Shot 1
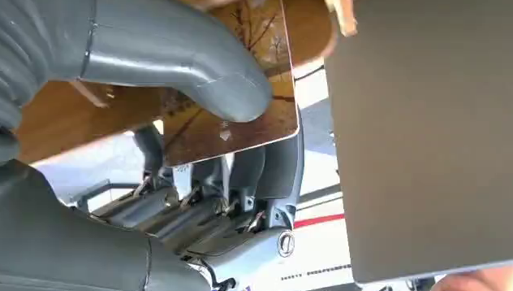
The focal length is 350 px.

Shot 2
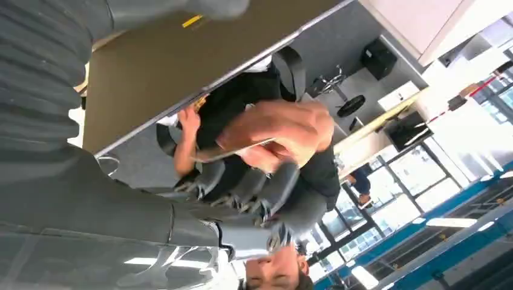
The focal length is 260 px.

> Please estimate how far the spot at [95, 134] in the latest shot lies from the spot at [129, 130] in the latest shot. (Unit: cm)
3.9
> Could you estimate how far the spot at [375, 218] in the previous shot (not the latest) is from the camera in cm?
21.2
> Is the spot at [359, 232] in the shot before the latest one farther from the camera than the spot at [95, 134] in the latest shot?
No
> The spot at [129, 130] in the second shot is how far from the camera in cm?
25.4
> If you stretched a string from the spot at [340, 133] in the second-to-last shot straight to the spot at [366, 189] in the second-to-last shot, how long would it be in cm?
5.0
